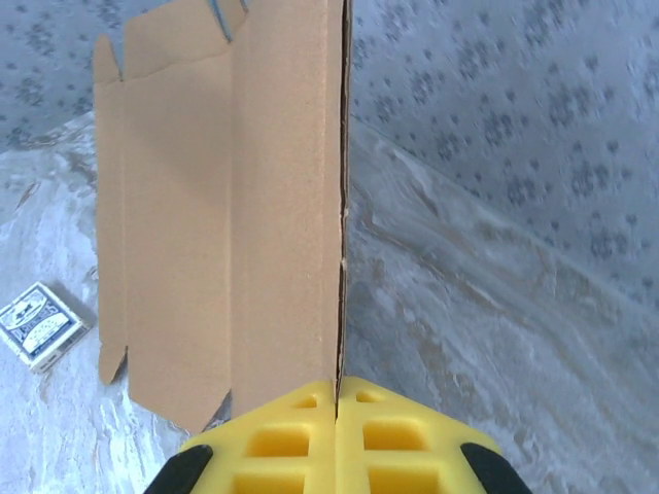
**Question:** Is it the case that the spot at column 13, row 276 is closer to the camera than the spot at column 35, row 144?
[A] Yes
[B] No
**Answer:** [A]

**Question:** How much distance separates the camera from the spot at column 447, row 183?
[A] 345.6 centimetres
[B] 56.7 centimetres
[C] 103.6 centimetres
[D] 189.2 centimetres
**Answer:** [B]

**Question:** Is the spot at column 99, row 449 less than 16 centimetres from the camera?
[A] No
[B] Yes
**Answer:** [A]

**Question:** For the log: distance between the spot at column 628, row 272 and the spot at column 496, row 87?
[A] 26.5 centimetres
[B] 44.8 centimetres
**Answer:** [A]

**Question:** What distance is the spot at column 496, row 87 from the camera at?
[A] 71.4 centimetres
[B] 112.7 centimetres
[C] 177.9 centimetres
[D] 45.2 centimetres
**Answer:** [D]

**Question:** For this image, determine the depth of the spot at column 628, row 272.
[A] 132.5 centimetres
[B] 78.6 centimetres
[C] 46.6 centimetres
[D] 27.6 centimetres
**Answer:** [C]

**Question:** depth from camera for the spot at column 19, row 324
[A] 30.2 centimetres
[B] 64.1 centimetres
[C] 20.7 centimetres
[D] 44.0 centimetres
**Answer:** [D]

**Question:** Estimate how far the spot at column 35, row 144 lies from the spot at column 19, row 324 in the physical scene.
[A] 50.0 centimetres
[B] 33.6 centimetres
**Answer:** [B]

